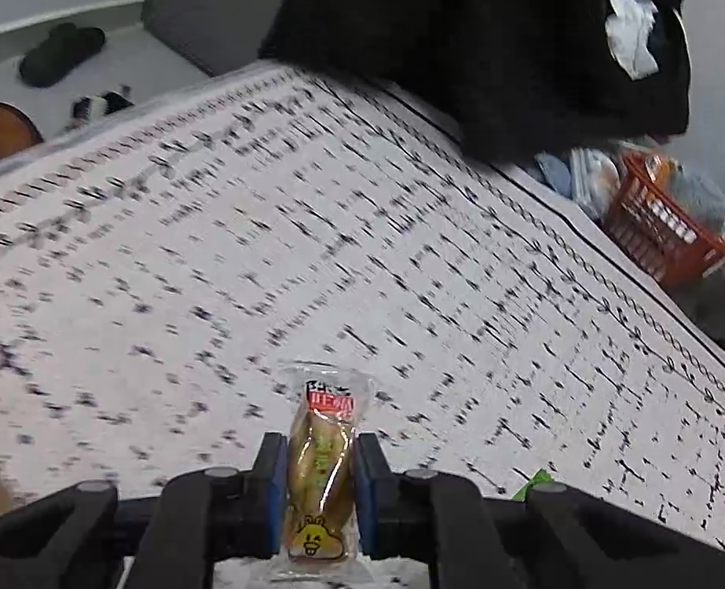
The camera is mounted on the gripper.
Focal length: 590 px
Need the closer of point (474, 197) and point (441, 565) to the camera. Point (441, 565)
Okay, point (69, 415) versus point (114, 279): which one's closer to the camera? Point (69, 415)
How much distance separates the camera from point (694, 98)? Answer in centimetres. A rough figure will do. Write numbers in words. Seventy-six centimetres
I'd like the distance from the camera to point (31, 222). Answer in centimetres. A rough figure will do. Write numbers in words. Thirty centimetres
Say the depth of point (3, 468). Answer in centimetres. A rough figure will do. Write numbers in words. Twenty-two centimetres
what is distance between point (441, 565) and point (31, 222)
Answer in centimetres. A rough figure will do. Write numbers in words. Thirty-two centimetres
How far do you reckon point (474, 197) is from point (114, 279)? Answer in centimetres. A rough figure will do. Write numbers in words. Twenty-nine centimetres
